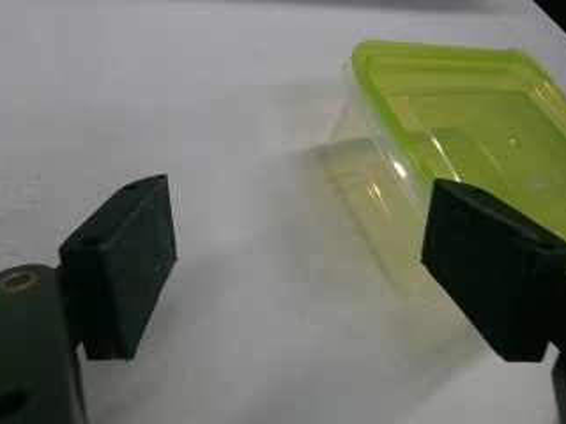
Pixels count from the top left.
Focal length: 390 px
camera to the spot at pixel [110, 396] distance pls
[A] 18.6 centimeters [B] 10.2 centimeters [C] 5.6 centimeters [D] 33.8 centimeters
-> [B]
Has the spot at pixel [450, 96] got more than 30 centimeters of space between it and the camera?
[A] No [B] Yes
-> [A]
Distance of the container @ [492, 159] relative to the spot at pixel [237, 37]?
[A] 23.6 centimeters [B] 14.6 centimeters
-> [B]
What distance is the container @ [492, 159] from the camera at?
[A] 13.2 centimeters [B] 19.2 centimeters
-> [B]
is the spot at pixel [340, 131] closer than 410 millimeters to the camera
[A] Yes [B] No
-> [A]
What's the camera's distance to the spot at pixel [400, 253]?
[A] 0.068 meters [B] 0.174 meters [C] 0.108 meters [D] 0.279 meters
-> [B]
